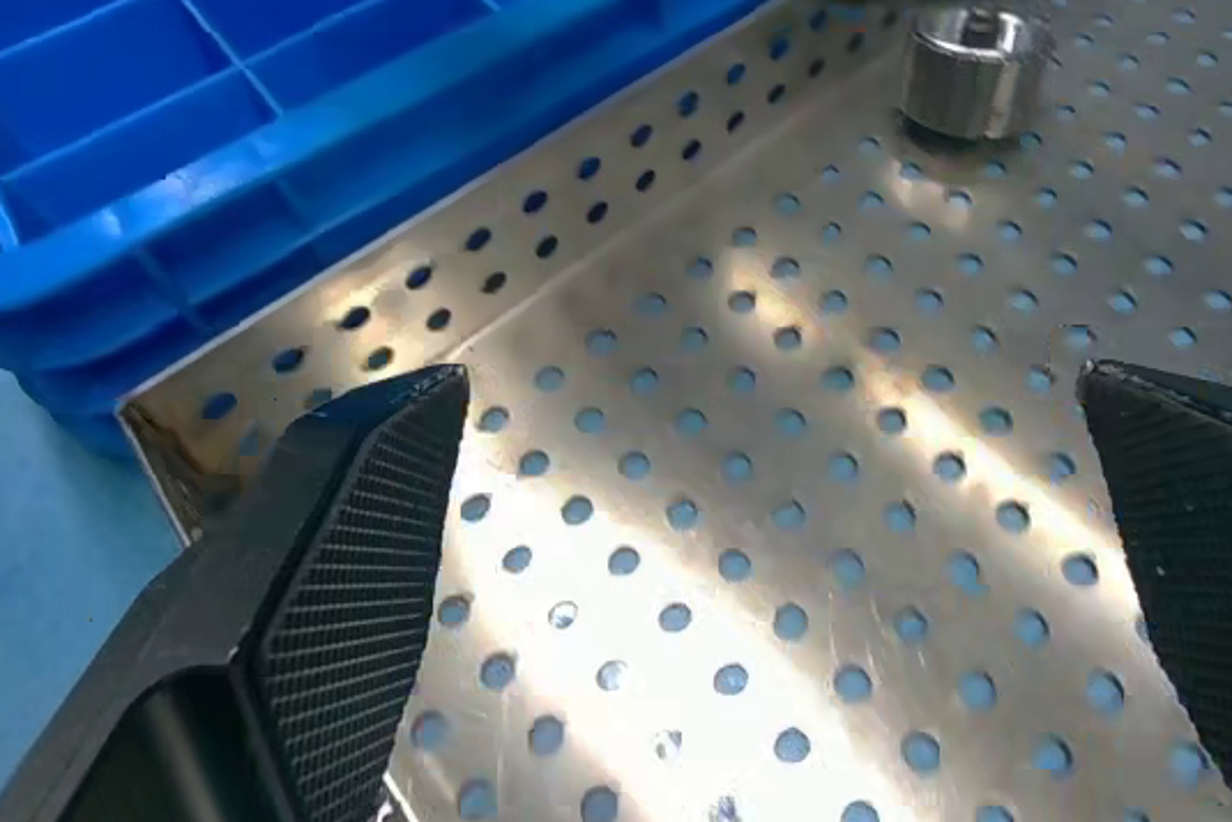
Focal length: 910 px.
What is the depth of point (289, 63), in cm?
23.2
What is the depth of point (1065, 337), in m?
0.21
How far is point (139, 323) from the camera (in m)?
0.17
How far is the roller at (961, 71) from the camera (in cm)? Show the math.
Actual span ~ 3.5 cm
Endpoints: (906, 60), (1039, 87)
Span in the image = sqrt((1039 - 906)**2 + (87 - 60)**2) = 136 px
Distance = focal length * actual span / span in the image = 910 * 3.5 / 136 = 23.4 cm
